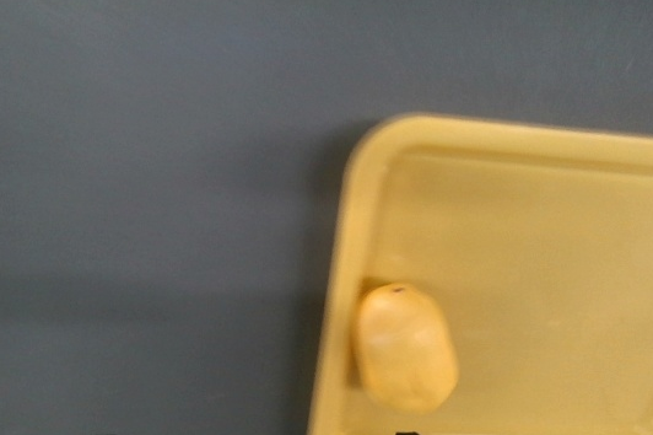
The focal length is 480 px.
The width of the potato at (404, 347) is 0.059 meters.
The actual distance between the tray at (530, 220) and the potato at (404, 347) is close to 0.115 meters.
